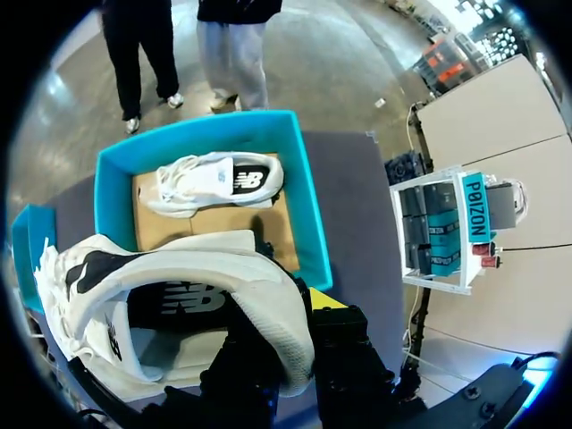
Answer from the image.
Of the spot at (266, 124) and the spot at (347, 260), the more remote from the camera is the spot at (347, 260).
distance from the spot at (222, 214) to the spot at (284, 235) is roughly 0.140 meters
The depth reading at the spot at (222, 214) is 0.363 meters.
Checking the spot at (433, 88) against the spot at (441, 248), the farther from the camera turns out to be the spot at (433, 88).
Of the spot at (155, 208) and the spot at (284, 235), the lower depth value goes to the spot at (155, 208).
